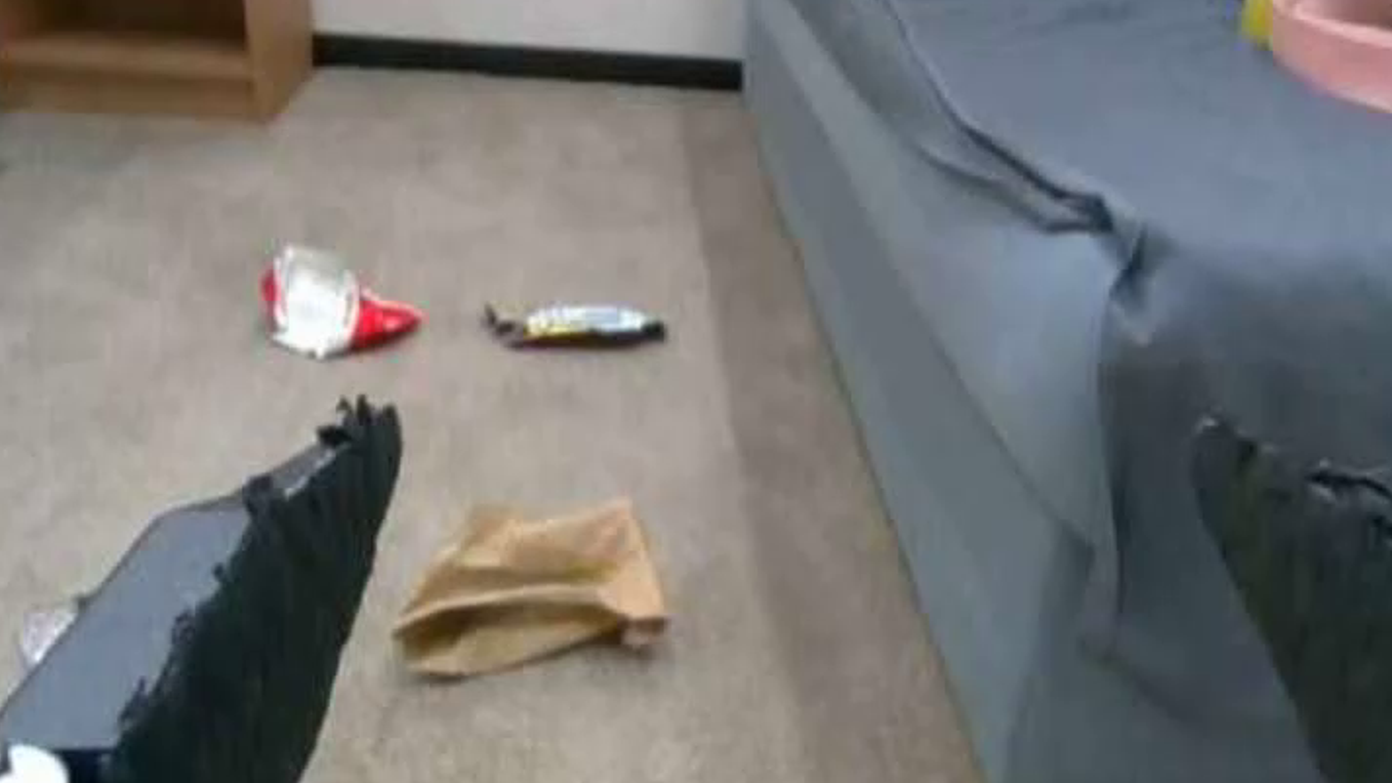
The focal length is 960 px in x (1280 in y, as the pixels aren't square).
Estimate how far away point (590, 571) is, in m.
0.687
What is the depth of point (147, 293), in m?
1.052
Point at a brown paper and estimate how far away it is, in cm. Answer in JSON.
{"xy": [526, 590], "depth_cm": 67.0}
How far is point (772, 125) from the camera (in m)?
1.374
